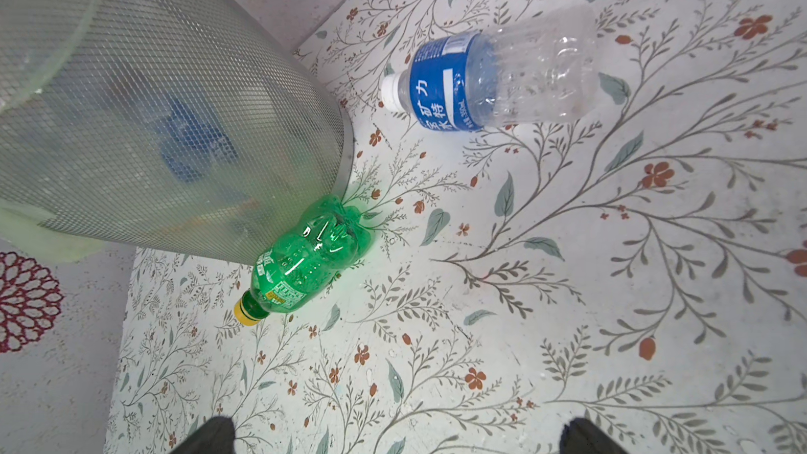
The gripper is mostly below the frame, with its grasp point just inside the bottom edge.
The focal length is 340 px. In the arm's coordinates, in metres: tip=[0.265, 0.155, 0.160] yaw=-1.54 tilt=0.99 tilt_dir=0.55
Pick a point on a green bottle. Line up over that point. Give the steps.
Green bottle: at (306, 257)
Where the gripper would land: (554, 408)
Gap right in the image ≈ -0.170 m
Gap up in the image ≈ 0.105 m
Image right, in the arm's axes = (cos(yaw), sin(yaw)) = (cos(-1.54), sin(-1.54)) = (0.031, -1.000)
Image up, in the arm's axes = (-sin(yaw), cos(yaw)) = (1.000, 0.031)
Move = gap right × image right + gap up × image up = -0.170 × (0.031, -1.000) + 0.105 × (1.000, 0.031) = (0.100, 0.173) m
New position = tip + move = (0.265, 0.155) + (0.100, 0.173) = (0.365, 0.328) m
Distance to move = √(0.100² + 0.173²) = 0.200 m
Lined up before moving (within 0.02 m)? 0.200 ≥ 0.02, so no
